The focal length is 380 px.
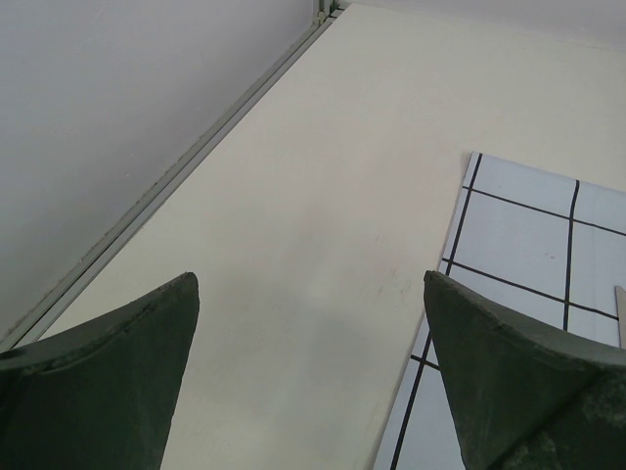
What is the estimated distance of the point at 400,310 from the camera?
268mm

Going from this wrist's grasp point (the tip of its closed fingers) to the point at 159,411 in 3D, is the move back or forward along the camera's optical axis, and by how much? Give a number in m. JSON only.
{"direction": "back", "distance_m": 0.037}

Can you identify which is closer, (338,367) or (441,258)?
(338,367)

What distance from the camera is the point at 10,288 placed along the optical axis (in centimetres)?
28.5

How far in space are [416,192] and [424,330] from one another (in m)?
0.129

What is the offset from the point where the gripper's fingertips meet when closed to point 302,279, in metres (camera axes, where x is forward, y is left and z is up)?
(0.134, 0.008, -0.014)

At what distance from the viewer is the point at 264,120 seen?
396mm

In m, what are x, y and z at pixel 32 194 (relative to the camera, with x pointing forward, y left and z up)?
(0.277, 0.208, 0.030)

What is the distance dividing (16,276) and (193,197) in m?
0.145

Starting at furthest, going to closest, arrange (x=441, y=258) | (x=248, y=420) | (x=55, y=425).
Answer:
1. (x=441, y=258)
2. (x=248, y=420)
3. (x=55, y=425)

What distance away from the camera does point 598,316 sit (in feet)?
0.864

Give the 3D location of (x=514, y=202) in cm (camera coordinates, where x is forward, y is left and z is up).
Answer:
(32.7, -17.2, 2.9)

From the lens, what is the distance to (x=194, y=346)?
254 millimetres

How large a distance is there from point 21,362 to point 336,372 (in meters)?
0.198

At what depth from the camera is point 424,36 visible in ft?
1.643

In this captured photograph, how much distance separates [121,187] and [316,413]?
0.874 feet

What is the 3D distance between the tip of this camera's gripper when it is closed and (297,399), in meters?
0.118

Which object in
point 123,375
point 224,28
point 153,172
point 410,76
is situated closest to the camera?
point 123,375

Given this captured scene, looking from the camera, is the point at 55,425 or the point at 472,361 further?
the point at 472,361

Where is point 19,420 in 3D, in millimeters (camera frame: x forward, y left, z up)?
(60, 47, -29)

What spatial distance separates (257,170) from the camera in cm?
35.2

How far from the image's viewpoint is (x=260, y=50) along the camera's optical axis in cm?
48.3

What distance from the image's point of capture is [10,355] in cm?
7.4

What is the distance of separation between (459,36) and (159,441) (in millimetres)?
561

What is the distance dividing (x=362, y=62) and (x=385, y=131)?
13.3cm

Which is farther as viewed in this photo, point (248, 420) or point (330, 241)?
point (330, 241)

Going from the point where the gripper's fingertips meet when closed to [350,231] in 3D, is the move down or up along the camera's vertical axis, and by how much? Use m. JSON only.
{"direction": "up", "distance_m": 0.022}
